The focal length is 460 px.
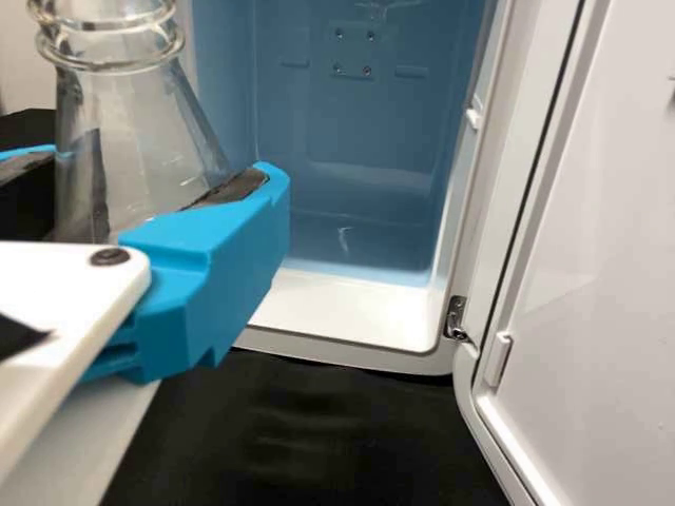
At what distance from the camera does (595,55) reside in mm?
190

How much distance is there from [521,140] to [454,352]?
6.10 inches

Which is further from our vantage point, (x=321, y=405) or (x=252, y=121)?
(x=252, y=121)

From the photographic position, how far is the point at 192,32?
0.333m

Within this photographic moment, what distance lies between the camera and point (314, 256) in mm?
437

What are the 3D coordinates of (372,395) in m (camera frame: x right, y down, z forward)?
(0.028, 0.100, 0.325)

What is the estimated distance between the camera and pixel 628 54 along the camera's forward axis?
0.574ft

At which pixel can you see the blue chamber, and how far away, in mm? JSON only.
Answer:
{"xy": [359, 158], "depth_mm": 479}

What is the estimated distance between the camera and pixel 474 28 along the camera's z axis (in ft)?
1.338

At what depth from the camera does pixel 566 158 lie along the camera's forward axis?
0.208 m

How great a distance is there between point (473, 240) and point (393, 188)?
0.216 m

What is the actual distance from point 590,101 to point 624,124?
2.2cm

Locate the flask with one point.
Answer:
(111, 117)

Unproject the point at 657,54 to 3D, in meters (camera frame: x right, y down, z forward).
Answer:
(0.115, -0.071, 0.164)

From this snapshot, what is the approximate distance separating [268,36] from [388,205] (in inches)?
8.03

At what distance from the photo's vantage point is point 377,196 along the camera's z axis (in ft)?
1.624

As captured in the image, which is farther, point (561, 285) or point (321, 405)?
point (321, 405)

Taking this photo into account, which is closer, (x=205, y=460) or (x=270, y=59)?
(x=205, y=460)

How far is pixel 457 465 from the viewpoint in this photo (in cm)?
28.0
